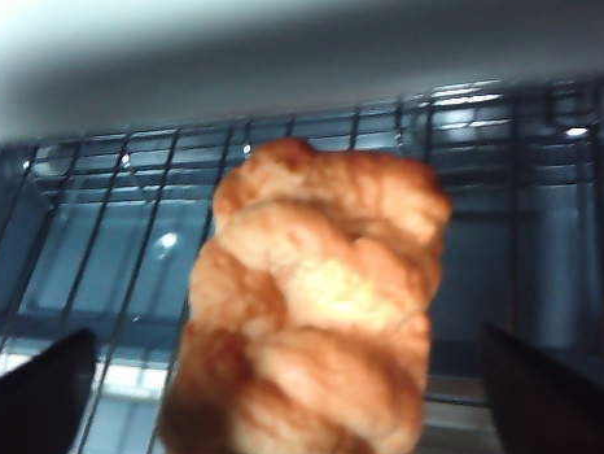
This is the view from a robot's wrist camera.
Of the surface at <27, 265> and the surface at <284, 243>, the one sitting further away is the surface at <27, 265>.
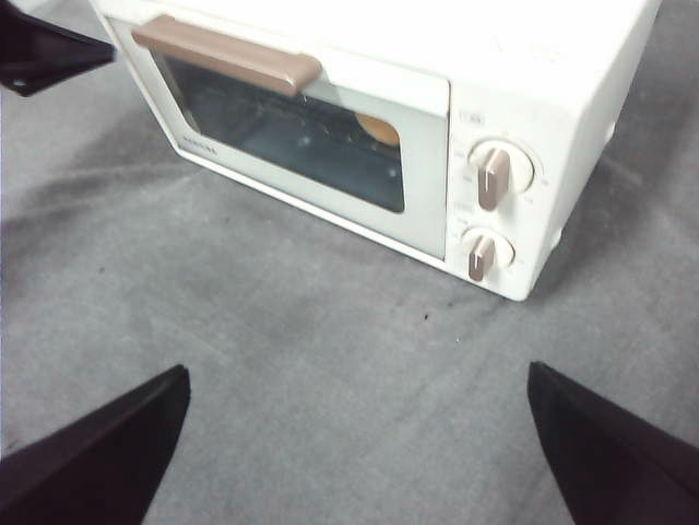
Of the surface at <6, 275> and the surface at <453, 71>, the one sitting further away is the surface at <6, 275>.
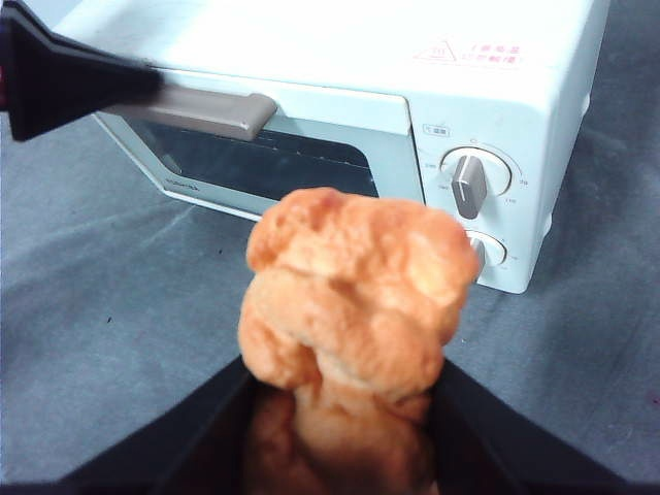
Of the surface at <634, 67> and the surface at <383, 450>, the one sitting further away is the surface at <634, 67>.
